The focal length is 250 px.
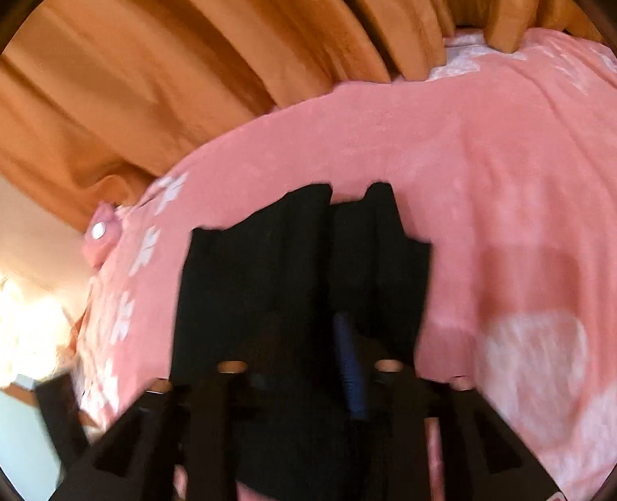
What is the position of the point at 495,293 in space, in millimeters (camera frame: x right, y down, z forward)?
(122, 26, 125)

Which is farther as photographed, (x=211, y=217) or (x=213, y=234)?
(x=211, y=217)

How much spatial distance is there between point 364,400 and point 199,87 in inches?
17.89

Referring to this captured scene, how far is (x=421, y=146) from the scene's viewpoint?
0.21 meters

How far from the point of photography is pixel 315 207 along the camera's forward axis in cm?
20.8

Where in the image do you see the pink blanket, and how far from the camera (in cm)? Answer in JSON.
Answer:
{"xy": [506, 170], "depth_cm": 15.0}

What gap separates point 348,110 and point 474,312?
0.29 metres

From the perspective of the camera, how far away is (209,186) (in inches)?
14.92

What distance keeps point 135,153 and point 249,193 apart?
32.3 cm

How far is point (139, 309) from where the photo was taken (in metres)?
0.34

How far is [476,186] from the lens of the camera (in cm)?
16.2

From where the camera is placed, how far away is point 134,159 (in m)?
0.40

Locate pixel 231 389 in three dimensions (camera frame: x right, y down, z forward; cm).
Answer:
(-2.5, 4.5, 6.8)

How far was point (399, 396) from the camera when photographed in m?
0.06

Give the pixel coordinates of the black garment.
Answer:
[286, 262]

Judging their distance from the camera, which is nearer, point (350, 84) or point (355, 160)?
point (355, 160)

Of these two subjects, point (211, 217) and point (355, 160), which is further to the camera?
point (211, 217)

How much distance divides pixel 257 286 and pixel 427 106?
0.885ft

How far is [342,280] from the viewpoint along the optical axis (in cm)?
17.2
